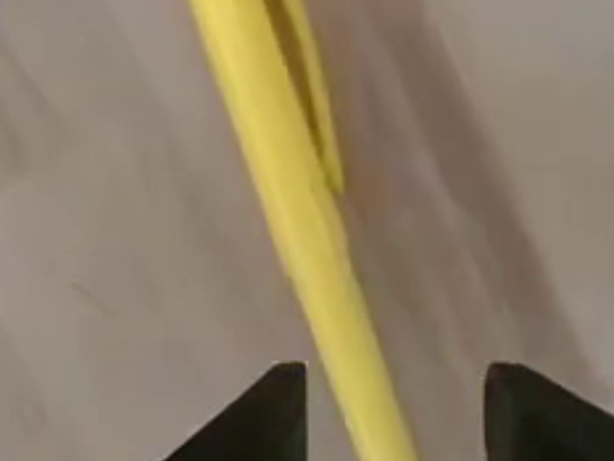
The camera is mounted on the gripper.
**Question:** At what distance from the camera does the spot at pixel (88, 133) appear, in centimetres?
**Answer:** 14.2 centimetres

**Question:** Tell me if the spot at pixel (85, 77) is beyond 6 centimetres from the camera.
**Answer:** yes

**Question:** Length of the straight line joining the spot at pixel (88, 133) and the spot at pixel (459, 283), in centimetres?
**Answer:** 6.6 centimetres

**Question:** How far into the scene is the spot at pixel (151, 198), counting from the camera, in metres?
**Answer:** 0.143 metres

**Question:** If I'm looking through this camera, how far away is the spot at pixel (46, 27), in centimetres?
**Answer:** 13.9 centimetres

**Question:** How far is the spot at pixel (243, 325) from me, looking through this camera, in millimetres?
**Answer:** 145 millimetres

